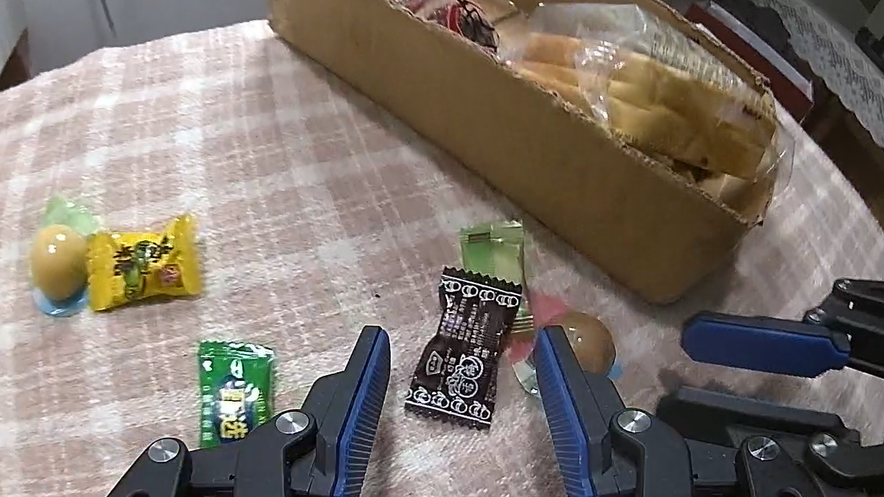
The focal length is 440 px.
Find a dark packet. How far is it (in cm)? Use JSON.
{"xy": [453, 383], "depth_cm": 12.9}
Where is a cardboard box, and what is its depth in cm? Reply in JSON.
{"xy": [650, 227], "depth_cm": 14.2}
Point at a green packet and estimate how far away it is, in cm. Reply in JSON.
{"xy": [233, 370], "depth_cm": 11.3}
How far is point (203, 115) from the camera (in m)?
0.171
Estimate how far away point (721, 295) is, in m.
0.184
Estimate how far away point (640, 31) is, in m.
0.116
